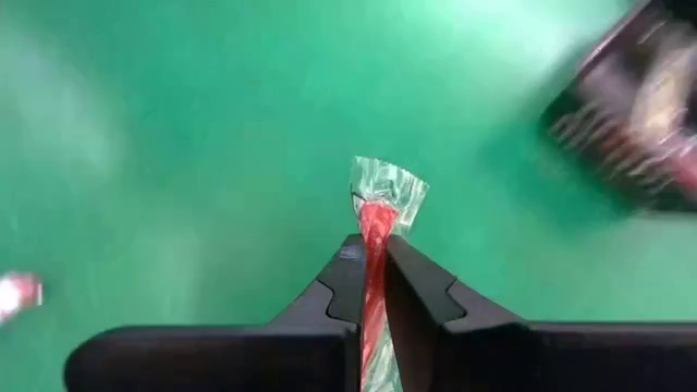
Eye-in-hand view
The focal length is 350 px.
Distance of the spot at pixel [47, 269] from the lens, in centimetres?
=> About 17.4 centimetres.
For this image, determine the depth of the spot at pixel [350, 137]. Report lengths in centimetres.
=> Around 20.7 centimetres.
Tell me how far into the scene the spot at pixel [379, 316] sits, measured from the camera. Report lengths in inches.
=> Maybe 4.0 inches.
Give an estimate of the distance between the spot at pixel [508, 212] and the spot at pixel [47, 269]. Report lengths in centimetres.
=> Roughly 24.7 centimetres in a straight line.
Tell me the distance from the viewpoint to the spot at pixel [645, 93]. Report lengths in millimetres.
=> Looks like 230 millimetres.
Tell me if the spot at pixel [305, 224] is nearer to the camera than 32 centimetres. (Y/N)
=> Y
